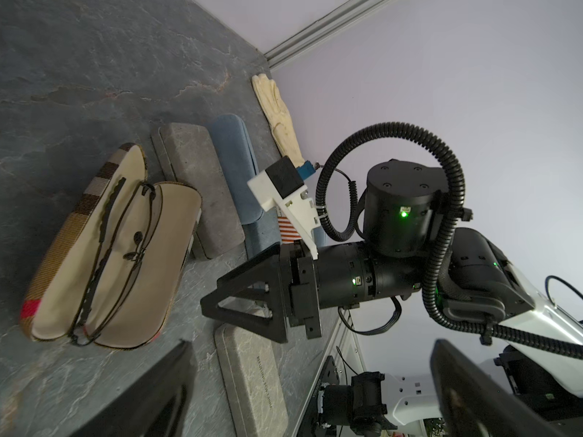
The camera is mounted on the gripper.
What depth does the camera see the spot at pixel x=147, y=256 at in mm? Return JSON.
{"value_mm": 233}
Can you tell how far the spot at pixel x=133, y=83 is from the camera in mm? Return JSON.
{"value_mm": 303}
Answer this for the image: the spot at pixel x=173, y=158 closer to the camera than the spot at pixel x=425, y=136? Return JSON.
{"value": false}
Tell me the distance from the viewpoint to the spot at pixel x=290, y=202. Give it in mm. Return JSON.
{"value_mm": 204}
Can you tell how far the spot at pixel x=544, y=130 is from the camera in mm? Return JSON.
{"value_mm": 510}
